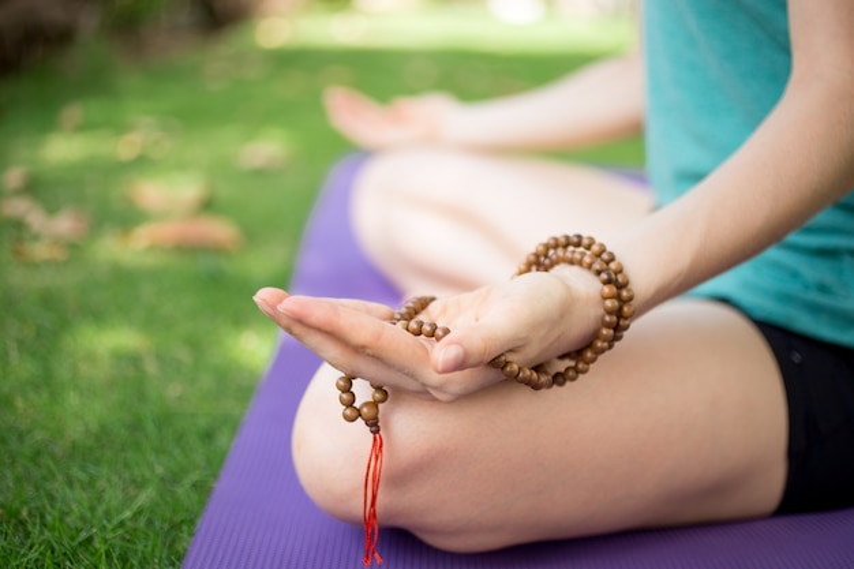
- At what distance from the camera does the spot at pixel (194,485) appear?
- 80.8 cm
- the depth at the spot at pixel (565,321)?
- 61.7 cm
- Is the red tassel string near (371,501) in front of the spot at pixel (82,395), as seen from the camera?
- Yes
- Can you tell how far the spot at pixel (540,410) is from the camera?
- 66.8 cm
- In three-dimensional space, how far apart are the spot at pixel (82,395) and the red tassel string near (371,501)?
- 33.3 cm
